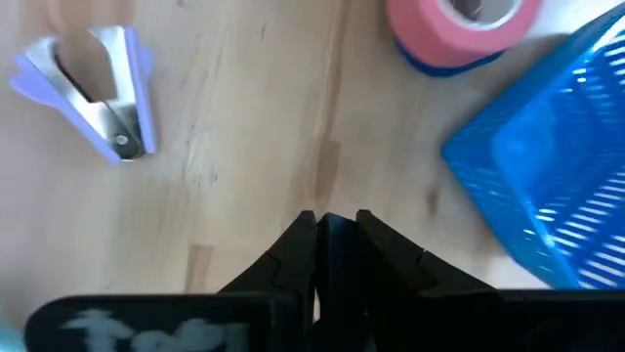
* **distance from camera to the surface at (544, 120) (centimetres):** 20
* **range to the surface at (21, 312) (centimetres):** 14
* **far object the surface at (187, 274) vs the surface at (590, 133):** surface at (590, 133)
